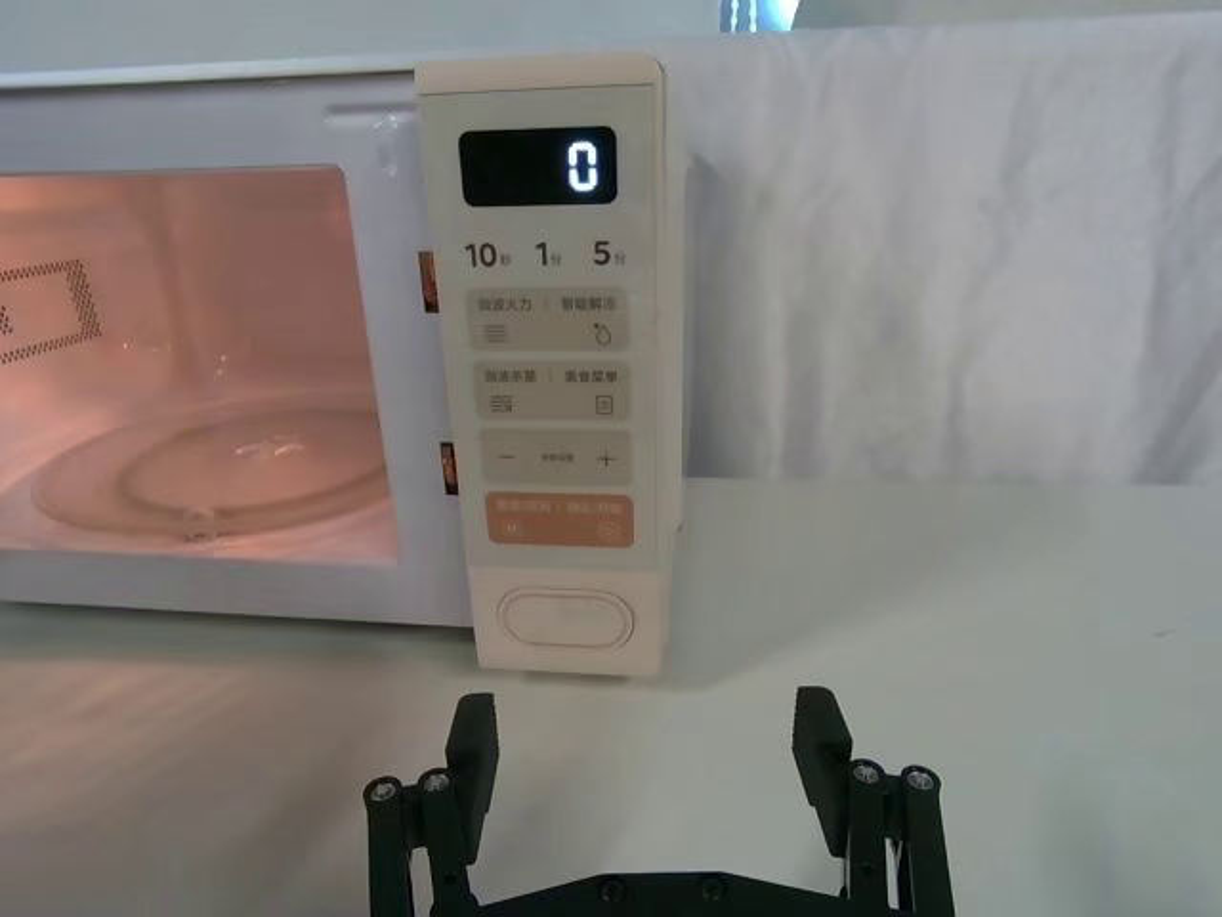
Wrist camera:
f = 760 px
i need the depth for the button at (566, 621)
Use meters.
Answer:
0.315 m
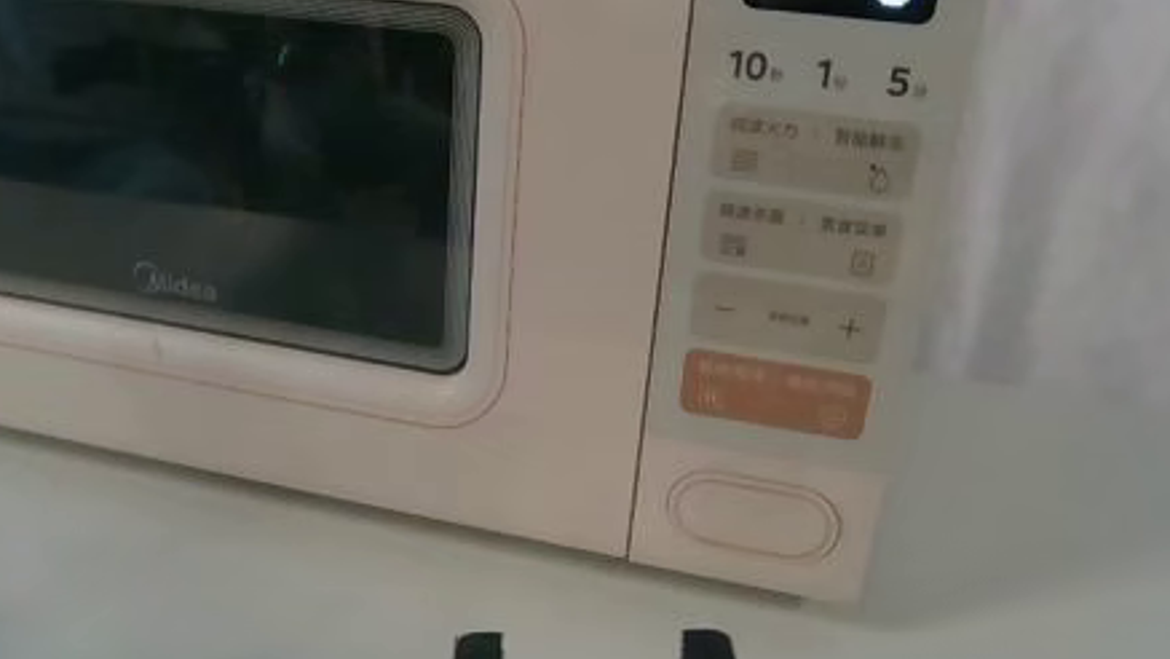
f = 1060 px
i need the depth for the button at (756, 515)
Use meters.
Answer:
0.356 m
